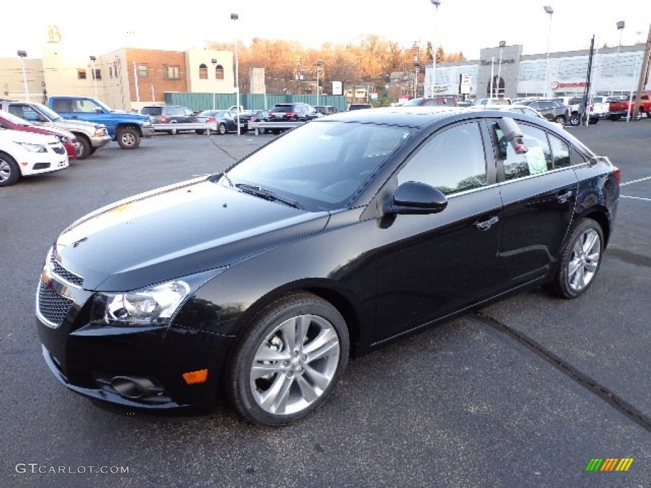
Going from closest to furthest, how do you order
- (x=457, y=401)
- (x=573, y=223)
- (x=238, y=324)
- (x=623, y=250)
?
(x=238, y=324)
(x=457, y=401)
(x=573, y=223)
(x=623, y=250)

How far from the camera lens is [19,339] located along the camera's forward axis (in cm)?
373

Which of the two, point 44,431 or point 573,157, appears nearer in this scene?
point 44,431

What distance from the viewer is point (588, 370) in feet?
11.0

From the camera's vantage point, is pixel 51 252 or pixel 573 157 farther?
pixel 573 157

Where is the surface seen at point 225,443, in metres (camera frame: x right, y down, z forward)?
(-0.51, 1.01, 2.64)

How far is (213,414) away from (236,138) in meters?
24.7

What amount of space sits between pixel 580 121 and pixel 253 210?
1379 inches

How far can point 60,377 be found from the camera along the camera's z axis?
262 centimetres

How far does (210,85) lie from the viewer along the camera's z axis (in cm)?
6084

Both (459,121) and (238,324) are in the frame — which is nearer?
(238,324)

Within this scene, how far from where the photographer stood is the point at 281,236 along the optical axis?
268cm

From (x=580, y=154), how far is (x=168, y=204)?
11.1 feet

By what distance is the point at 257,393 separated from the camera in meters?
2.66

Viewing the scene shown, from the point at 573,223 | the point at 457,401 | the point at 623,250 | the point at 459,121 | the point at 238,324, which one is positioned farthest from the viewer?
the point at 623,250

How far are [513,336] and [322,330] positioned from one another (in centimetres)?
173

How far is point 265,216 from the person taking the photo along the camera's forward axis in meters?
2.94

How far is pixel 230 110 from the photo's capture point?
3612 cm

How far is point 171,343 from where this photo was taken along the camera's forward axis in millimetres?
2377

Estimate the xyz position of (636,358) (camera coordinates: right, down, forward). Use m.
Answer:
(2.08, 0.77, 3.50)

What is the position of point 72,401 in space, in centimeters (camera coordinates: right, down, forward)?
(-145, 90, 298)

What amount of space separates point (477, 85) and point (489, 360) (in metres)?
65.9

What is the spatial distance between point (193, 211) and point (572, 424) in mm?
2449
